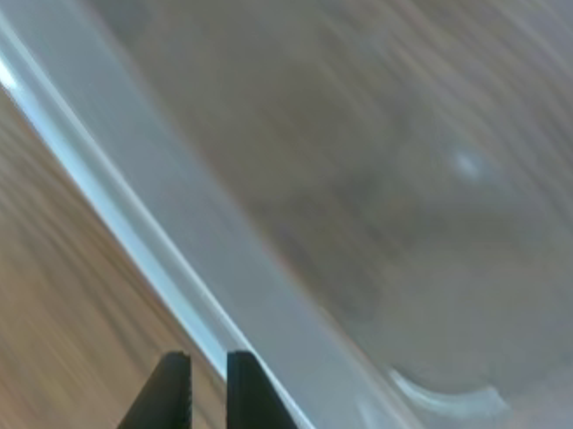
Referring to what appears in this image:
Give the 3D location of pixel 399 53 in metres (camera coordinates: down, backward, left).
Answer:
(-0.064, -0.229, -0.044)

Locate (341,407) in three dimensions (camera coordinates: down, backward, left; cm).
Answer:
(7.7, -24.0, -2.1)

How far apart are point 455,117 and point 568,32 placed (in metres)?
0.051

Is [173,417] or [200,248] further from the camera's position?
[200,248]

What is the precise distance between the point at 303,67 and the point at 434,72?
0.051 meters

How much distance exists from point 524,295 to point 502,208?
34 mm

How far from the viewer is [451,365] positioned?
237mm

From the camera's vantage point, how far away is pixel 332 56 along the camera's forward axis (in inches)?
9.05

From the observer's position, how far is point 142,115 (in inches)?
9.25

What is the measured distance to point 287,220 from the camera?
9.27 inches

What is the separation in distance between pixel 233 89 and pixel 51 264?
4.38 inches

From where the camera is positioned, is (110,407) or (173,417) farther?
(110,407)

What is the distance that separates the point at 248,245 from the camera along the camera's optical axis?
237 millimetres

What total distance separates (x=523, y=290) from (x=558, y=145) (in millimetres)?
56

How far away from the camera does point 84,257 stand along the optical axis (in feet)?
0.791

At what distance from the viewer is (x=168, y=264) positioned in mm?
238

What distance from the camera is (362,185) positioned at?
0.233 metres

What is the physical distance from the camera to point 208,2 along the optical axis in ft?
0.756

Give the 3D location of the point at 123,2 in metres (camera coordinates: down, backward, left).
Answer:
(-0.092, -0.232, 0.070)

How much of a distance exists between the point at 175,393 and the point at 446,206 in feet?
0.575

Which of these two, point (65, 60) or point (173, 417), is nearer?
point (173, 417)
